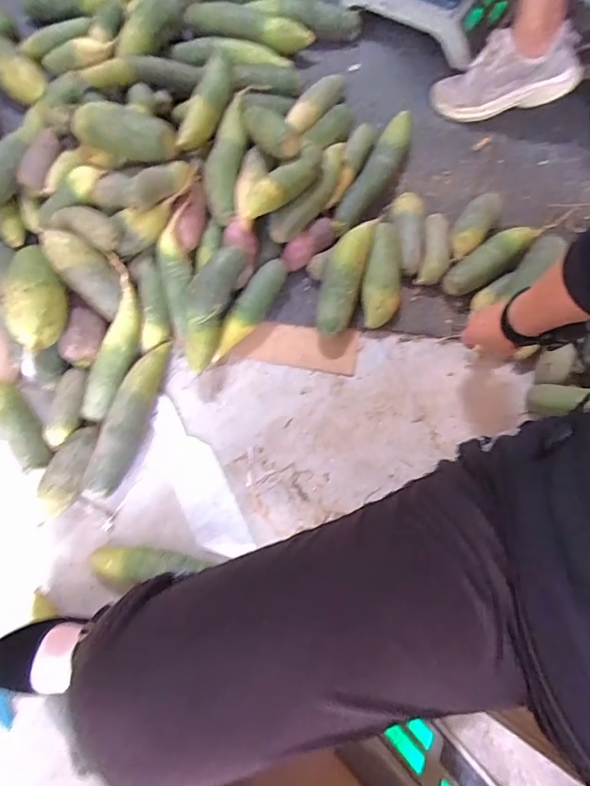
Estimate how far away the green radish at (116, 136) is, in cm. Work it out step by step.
Opposite edges: (72, 116), (175, 151)
True size ≈ 17.6 cm
Size in the image = sqrt((175 - 72)^2 + (151 - 116)^2) = 109 px
Focal length ≈ 420 px
Distance = focal length * true size / size in the image = 420 * 17.6 / 109 = 67.8 cm
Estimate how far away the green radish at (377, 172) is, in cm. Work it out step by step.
Opposite edges: (411, 116), (340, 234)
True size ≈ 25.7 cm
Size in the image = sqrt((411 - 340)^2 + (234 - 116)^2) = 138 px
Distance = focal length * true size / size in the image = 420 * 25.7 / 138 = 78.2 cm
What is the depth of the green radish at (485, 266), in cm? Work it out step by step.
Opposite edges: (446, 294), (531, 227)
True size ≈ 18.8 cm
Size in the image = sqrt((531 - 446)^2 + (294 - 227)^2) = 108 px
Distance = focal length * true size / size in the image = 420 * 18.8 / 108 = 73.1 cm
